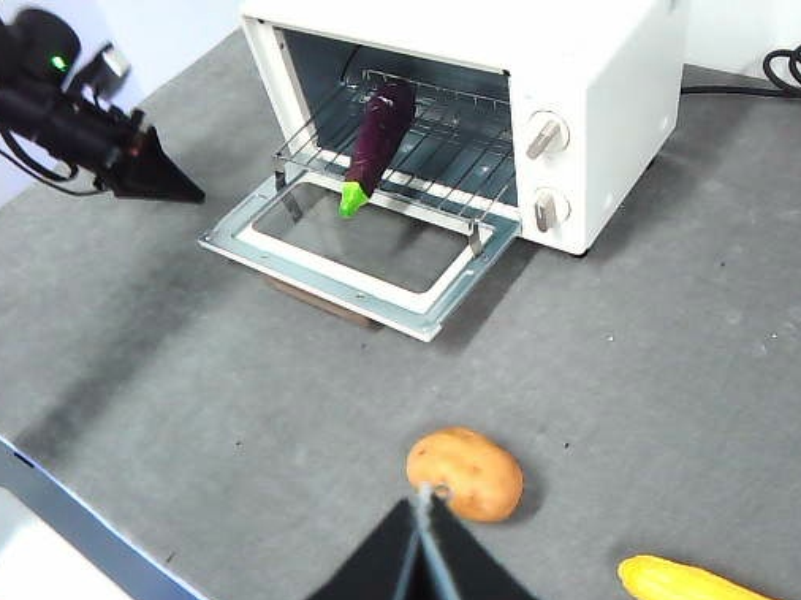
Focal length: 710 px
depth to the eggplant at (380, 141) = 27 in.
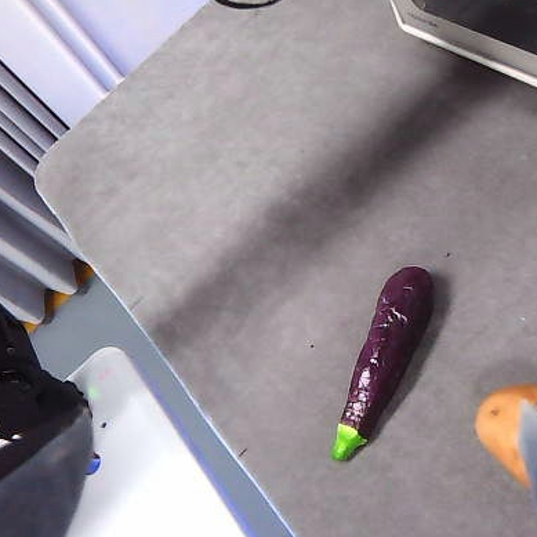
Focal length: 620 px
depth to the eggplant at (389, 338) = 19 in.
